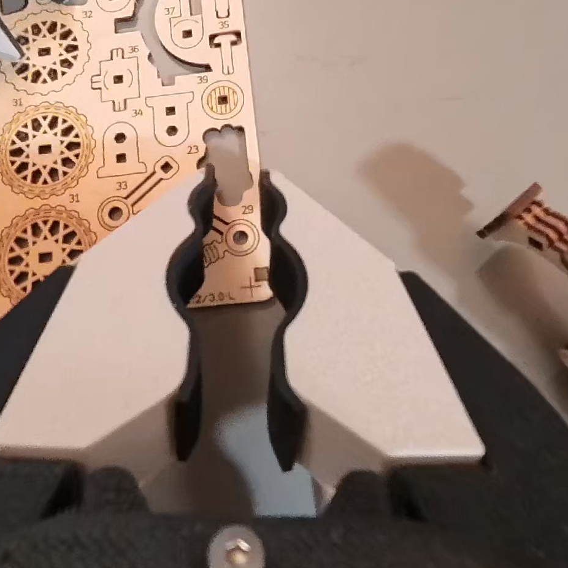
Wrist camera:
<question>Which is more close to camera, the surface at (x=337, y=392) or the surface at (x=372, y=148)?</question>
<answer>The surface at (x=337, y=392)</answer>
<question>Which is farther from the spot the photo was taken from, the surface at (x=397, y=393) or the surface at (x=138, y=186)?</question>
<answer>The surface at (x=138, y=186)</answer>
<question>Estimate how far the surface at (x=138, y=186) lies from the surface at (x=337, y=392) in the physical scene. I need it in centimeters. No need to be exact. Write numbers in words.</question>
<answer>Eleven centimetres</answer>
<question>Say the depth of the surface at (x=79, y=389). I need it in centimeters. No need to be exact. Write numbers in words.</question>
<answer>Seven centimetres</answer>
